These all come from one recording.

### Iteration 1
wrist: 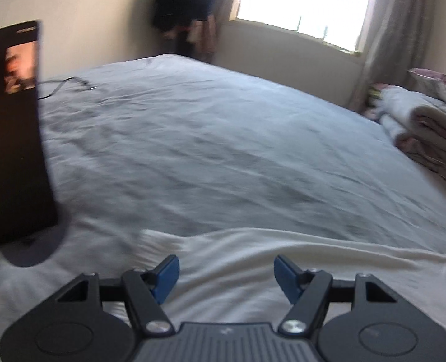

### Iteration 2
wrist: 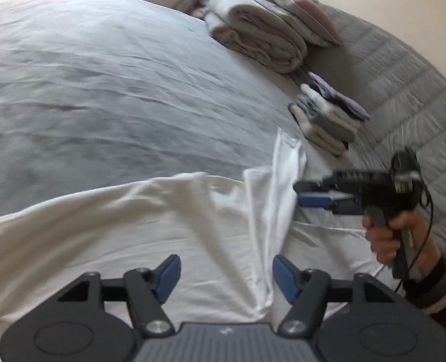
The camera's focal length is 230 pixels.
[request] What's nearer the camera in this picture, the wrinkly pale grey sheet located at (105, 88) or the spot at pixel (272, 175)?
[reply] The wrinkly pale grey sheet located at (105, 88).
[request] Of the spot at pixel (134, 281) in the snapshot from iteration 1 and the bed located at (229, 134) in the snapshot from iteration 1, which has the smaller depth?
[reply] The spot at pixel (134, 281) in the snapshot from iteration 1.
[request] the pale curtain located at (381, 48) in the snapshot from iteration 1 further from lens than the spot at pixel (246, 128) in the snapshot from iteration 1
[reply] Yes.
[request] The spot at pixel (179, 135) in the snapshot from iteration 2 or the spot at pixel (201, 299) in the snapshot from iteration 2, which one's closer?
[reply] The spot at pixel (201, 299) in the snapshot from iteration 2.
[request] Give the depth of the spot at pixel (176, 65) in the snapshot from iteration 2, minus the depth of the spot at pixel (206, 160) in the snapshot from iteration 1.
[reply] 17.2 cm.
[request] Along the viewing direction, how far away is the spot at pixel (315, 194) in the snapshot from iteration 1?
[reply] Approx. 30.8 cm.
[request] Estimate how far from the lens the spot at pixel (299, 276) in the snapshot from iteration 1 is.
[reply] Approx. 9.8 cm.
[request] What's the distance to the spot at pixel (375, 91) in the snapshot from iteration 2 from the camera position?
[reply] Approx. 88.3 cm.
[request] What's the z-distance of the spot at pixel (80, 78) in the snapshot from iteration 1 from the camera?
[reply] Approx. 67.9 cm.
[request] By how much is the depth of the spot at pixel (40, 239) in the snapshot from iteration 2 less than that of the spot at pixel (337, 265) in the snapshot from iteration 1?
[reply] 6.9 cm.
